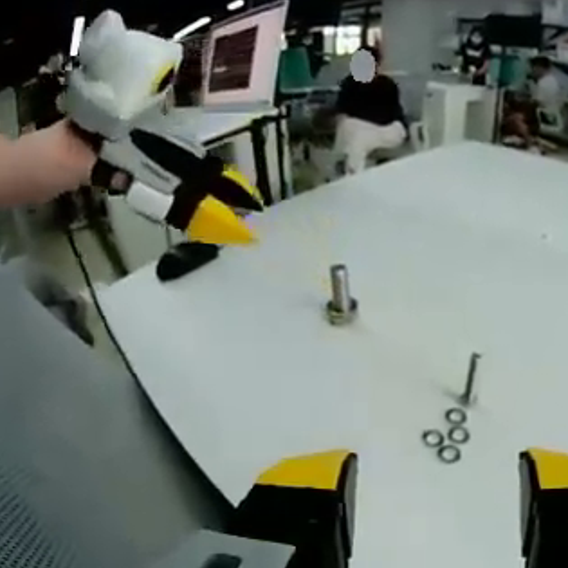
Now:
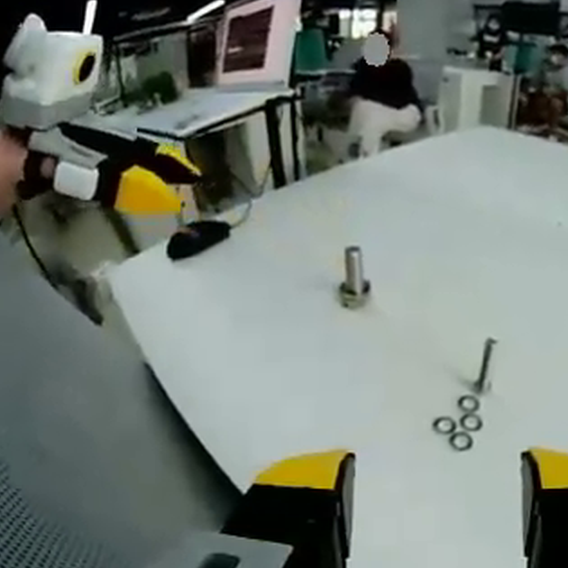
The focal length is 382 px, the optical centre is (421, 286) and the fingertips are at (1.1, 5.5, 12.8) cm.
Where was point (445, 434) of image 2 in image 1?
[433, 447]
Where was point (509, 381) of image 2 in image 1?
[495, 393]
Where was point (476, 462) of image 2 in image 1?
[466, 474]
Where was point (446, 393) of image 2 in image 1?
[433, 407]
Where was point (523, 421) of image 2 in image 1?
[512, 430]
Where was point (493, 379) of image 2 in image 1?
[478, 392]
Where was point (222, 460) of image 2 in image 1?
[213, 476]
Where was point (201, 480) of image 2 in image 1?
[193, 495]
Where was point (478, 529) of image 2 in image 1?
[470, 538]
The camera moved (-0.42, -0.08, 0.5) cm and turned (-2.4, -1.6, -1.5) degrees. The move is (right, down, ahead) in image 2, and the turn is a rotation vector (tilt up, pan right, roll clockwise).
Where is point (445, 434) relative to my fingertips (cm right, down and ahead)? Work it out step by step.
In image 1: (433, 447)
Lens distortion: small
Corrected for the turn = (433, 447) rotated by (2.4, 1.6, 1.5) degrees = (439, 429)
Parallax in x = 439 - 445 = -6 px, too small to triangulate
Depth by eye ≈ 29.2 cm
Right of the camera ≈ 1.9 cm
Down from the camera ≈ 12.0 cm
Offset = (right, down, depth) - fingertips = (1.9, 12.0, 29.2) - (1.1, 5.5, 12.8) = (0.8, 6.5, 16.4) cm
If I closed now, would that point be between the fingertips? no
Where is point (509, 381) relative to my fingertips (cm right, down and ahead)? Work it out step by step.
In image 1: (495, 393)
Lens distortion: small
Corrected for the turn = (495, 393) rotated by (2.4, 1.6, 1.5) degrees = (503, 379)
Parallax in x = 503 - 509 = -6 px, too small to triangulate
Depth by eye ≈ 34.0 cm
Right of the camera ≈ 8.1 cm
Down from the camera ≈ 8.8 cm
Offset = (right, down, depth) - fingertips = (8.1, 8.8, 34.0) - (1.1, 5.5, 12.8) = (7.0, 3.3, 21.2) cm
If I closed now, would that point be between the fingertips? no
